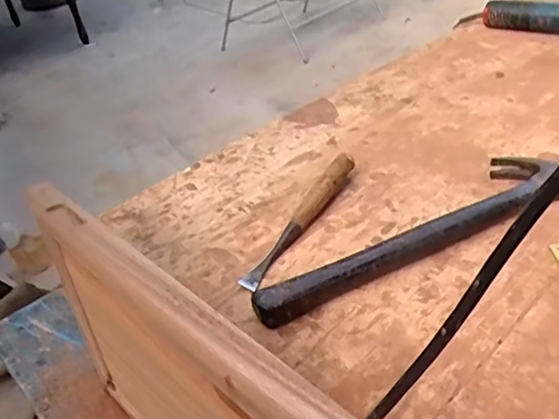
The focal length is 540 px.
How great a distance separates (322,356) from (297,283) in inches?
3.05

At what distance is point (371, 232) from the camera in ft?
2.051

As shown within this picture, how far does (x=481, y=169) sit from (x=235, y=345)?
0.450 m

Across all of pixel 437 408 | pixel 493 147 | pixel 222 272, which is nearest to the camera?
pixel 437 408

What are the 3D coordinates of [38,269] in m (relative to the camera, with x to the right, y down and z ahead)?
(-0.803, 0.201, 1.819)

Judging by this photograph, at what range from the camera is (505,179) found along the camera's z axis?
67.4 cm

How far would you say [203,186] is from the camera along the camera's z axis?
760 mm

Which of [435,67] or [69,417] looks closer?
[69,417]

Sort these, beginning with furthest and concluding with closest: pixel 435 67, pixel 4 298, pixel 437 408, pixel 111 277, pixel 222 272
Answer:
pixel 4 298, pixel 435 67, pixel 222 272, pixel 111 277, pixel 437 408

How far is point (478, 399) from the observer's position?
17.09 inches

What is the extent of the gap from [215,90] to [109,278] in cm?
248.3

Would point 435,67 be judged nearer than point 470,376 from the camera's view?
No

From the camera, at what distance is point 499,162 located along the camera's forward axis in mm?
670

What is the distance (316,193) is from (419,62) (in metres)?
0.515

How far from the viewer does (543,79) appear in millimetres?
878

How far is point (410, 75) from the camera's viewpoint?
3.321ft

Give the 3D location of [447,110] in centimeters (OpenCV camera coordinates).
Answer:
(26.8, -15.8, 85.3)

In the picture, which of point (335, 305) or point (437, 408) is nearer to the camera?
point (437, 408)

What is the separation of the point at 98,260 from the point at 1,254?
1510 millimetres

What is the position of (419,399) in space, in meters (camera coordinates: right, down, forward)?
(0.118, 0.160, 0.445)

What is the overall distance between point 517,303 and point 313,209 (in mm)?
257

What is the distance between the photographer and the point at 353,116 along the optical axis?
88.4 cm

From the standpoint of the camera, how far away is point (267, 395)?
0.342 metres
